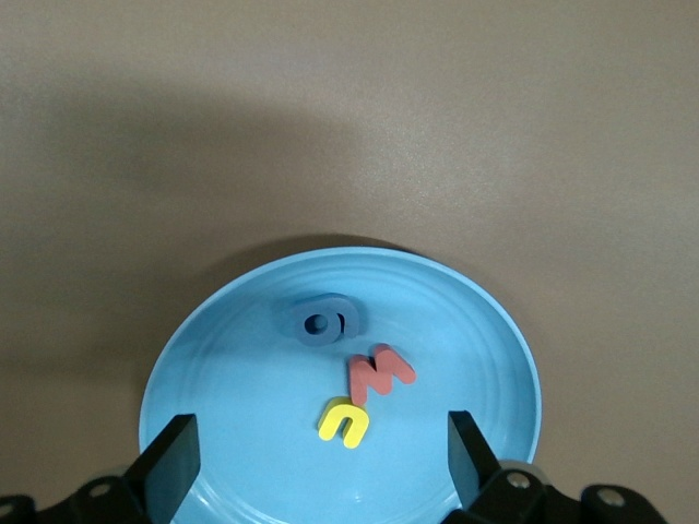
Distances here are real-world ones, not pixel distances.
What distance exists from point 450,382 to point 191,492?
146 mm

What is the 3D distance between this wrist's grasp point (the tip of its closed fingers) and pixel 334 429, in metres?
0.062

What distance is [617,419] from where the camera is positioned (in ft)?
0.828

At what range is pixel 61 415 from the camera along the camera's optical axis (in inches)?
8.33

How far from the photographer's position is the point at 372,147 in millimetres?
197

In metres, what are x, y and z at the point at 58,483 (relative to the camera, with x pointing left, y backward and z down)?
(0.154, -0.220, 0.115)

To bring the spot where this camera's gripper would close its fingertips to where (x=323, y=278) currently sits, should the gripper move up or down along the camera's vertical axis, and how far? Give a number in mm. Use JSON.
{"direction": "up", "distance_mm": 53}

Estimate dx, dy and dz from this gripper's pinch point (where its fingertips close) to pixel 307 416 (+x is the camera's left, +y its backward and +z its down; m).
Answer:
(0.013, -0.059, 0.021)

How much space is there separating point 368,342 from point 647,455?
198mm

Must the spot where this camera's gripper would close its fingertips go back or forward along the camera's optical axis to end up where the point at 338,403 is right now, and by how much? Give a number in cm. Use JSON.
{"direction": "forward", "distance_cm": 5.5}

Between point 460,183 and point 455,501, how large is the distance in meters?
0.176

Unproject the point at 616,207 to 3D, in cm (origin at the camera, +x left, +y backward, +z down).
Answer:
(-13.8, -21.9, -2.9)

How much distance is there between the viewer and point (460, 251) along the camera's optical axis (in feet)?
0.705

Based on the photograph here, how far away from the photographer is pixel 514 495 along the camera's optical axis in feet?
0.322

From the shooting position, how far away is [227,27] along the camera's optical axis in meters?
0.178

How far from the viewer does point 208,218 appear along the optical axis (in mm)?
196

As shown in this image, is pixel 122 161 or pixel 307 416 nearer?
pixel 122 161

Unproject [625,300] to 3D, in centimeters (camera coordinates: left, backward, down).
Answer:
(-15.2, -23.3, 2.1)

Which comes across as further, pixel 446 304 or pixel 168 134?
pixel 446 304

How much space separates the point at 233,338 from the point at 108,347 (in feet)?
0.204

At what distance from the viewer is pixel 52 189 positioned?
186 millimetres

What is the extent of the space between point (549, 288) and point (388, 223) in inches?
3.79

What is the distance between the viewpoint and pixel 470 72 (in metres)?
0.194

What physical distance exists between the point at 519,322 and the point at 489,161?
89 mm
